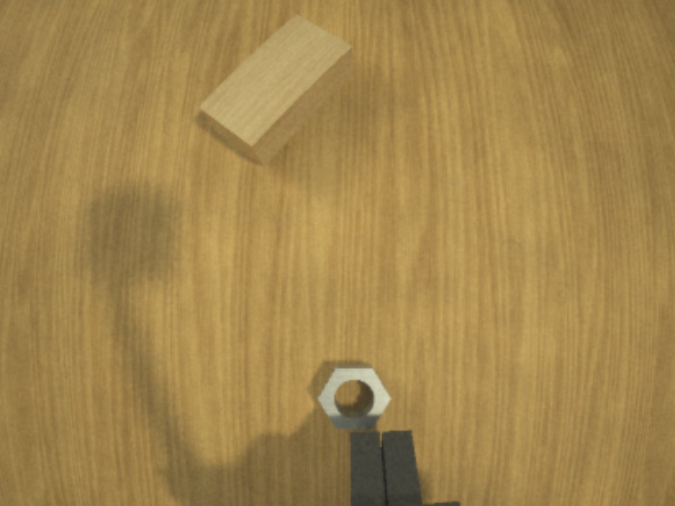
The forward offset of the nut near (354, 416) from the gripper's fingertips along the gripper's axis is 0.018 metres.
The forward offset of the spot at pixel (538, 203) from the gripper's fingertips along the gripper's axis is 0.079 metres.
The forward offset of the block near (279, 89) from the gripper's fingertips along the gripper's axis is 0.083 metres.
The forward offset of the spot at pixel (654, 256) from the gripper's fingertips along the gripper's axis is 0.065 metres.
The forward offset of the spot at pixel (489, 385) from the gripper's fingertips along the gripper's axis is 0.031 metres.
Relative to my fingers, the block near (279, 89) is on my left.
